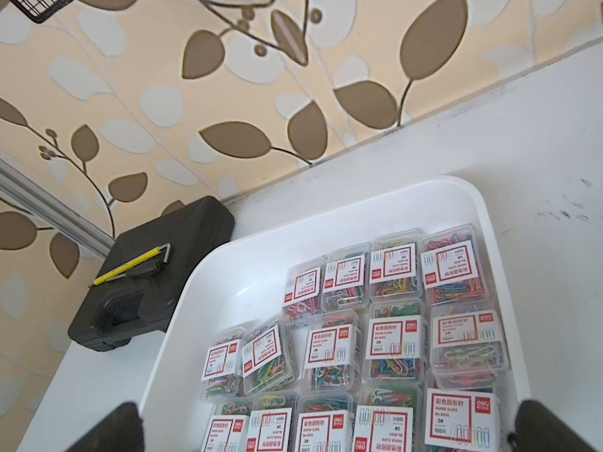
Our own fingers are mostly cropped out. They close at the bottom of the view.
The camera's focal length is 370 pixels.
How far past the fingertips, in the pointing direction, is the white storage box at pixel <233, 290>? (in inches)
13.1 inches
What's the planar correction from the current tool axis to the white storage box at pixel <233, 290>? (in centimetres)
12.4 centimetres left; 21.6 centimetres down
